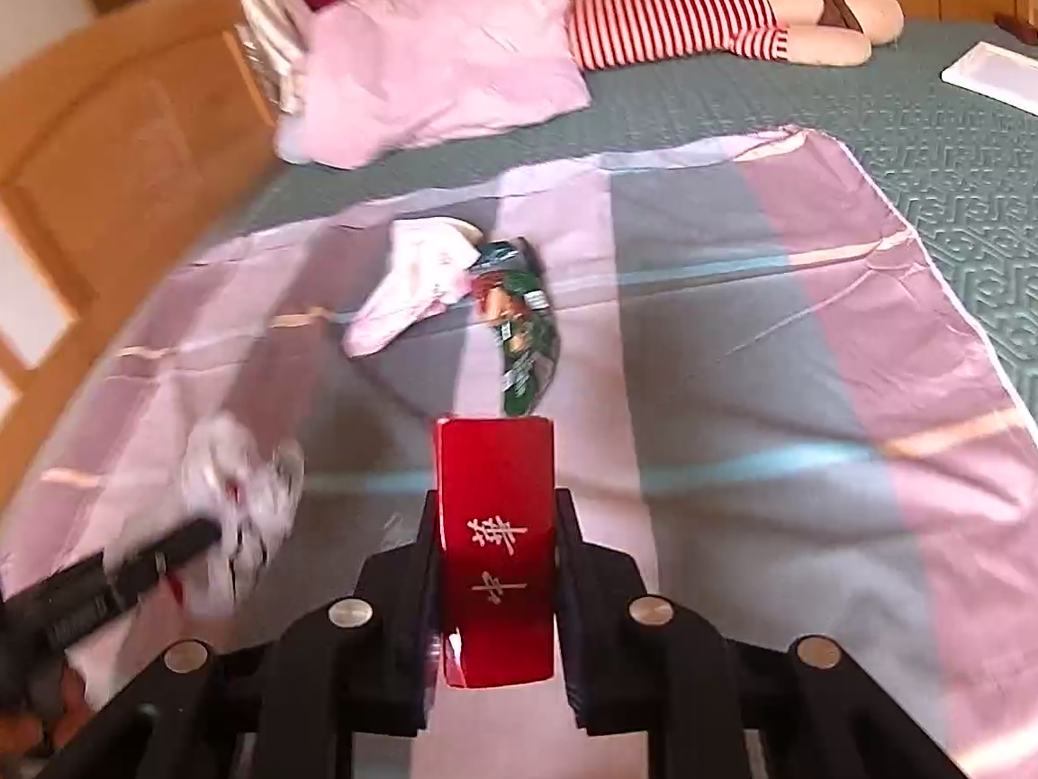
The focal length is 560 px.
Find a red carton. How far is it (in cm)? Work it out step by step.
Location: (498, 549)
Endpoints: (439, 554), (554, 551)
Size in the image = sqrt((554 - 439)^2 + (554 - 551)^2) = 115 px
True size: about 2.1 cm
Distance = focal length * true size / size in the image = 560 * 2.1 / 115 = 10.2 cm
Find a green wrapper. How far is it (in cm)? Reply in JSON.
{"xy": [525, 333], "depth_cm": 41.8}
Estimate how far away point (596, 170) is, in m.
0.634
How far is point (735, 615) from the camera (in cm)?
25.8
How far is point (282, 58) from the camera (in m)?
1.014
